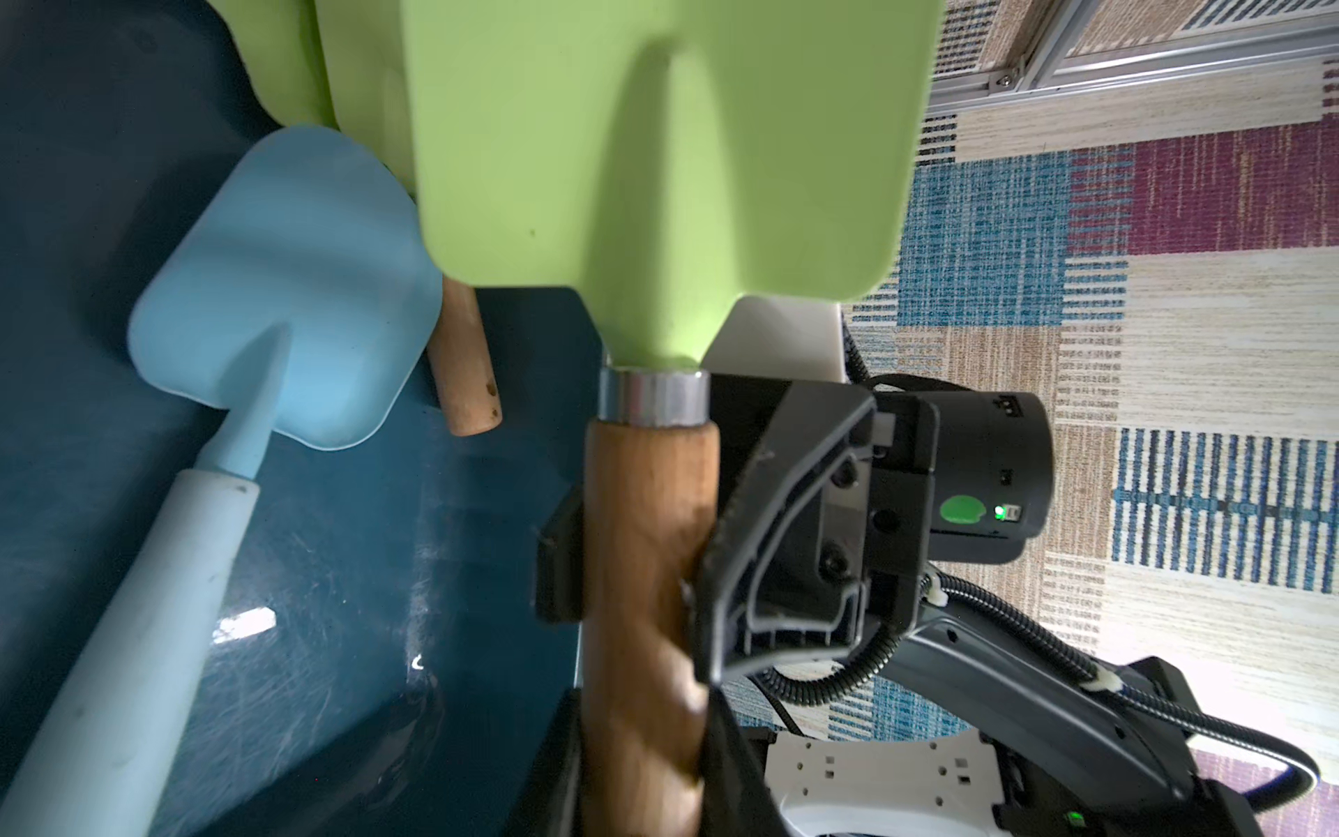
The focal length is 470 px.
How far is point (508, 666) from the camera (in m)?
0.195
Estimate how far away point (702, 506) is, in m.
0.076
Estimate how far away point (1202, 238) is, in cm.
54.0
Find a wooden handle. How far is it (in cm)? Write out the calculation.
Location: (457, 344)
Edges: (429, 361), (487, 348)
Size in the image = sqrt((487 - 429)^2 + (361 - 348)^2) = 59 px
Actual size: about 2.2 cm
Depth = focal length * actual size / size in the image = 470 * 2.2 / 59 = 17.5 cm
